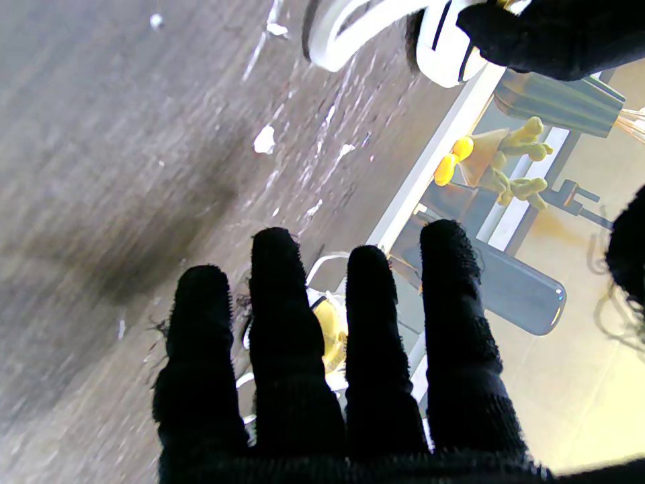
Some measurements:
Pixel <138, 272> is how far from the camera?
5.0 inches, roughly.
Depth estimate for pixel <618, 78>, please.
Its depth is about 22.0 inches.
In this picture, how far from the camera is pixel <79, 460>?
It's about 6.3 inches away.
Which is further off, pixel <215, 63> or pixel <31, 61>?
Pixel <215, 63>, I'd say.
